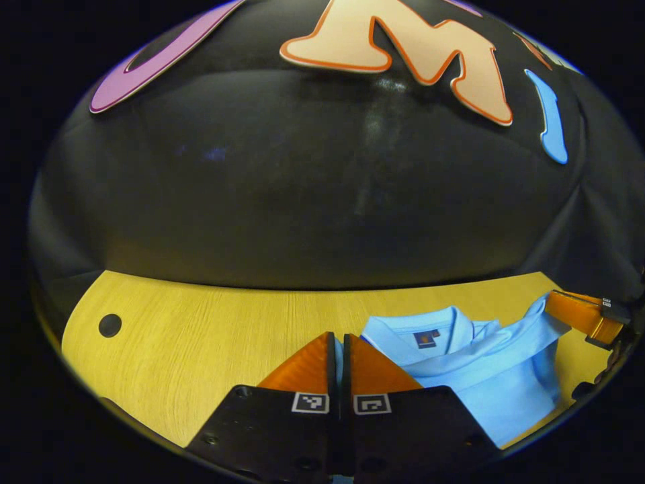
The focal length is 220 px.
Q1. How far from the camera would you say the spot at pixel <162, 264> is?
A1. 240 millimetres

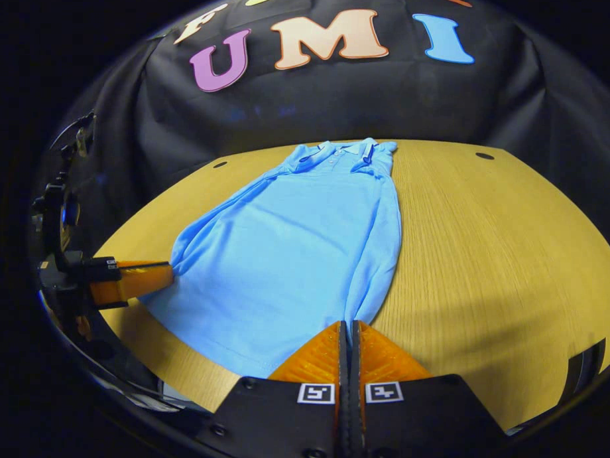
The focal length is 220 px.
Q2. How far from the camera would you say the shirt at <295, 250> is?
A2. 240 millimetres

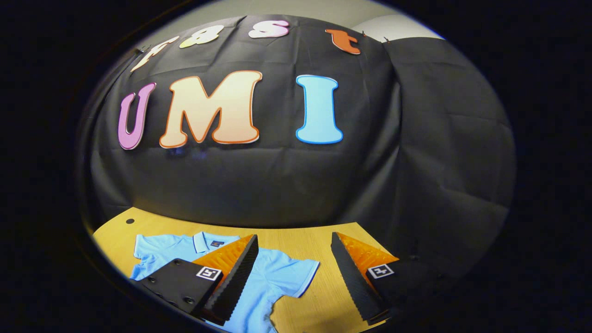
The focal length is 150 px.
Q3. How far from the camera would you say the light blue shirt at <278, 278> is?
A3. 255 millimetres

